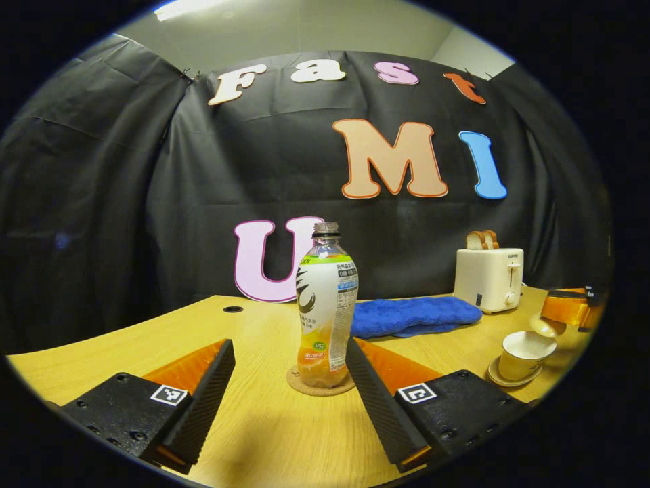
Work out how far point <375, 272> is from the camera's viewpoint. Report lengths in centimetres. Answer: 71.7 cm
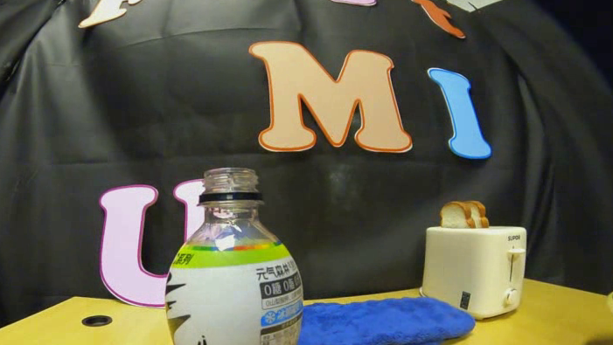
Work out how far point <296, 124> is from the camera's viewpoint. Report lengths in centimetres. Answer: 63.9 cm
